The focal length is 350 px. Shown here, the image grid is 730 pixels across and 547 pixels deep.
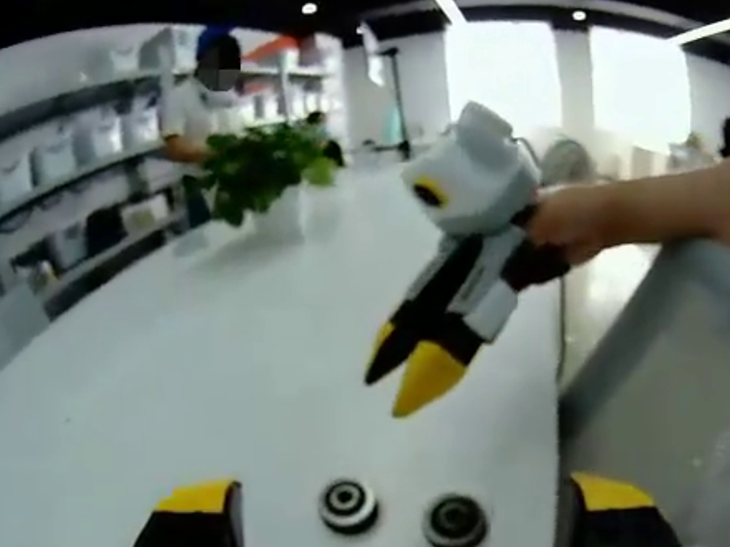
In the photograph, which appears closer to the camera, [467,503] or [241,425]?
[467,503]

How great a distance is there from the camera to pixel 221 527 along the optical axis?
0.230 feet

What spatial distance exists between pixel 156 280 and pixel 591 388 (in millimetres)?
916

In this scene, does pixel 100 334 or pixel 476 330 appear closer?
pixel 476 330

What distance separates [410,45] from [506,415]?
18.635 ft

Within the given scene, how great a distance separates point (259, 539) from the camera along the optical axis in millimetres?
198

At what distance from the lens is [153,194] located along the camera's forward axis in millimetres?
2472

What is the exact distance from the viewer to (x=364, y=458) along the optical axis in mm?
261

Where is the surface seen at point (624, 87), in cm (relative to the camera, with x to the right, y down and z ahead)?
(330.7, -266.3, 327.5)

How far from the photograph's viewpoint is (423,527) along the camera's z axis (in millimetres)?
179

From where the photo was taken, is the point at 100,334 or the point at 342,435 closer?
the point at 342,435

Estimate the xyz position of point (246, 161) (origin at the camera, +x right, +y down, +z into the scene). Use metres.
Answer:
(-0.269, -0.258, 0.744)

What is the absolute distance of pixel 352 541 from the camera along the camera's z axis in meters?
0.19

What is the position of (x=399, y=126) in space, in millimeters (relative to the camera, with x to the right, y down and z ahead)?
(204, -968, 2172)

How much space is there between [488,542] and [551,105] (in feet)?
17.16

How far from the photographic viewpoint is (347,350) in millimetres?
405

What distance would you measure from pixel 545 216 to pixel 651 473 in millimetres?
199

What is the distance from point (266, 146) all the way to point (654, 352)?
2.583 ft

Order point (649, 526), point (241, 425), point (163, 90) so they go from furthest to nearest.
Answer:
point (163, 90)
point (241, 425)
point (649, 526)

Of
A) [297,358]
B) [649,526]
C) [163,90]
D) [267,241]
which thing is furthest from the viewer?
[163,90]

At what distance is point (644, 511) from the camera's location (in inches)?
2.28

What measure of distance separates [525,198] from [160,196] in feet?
8.94

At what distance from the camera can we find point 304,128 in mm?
873
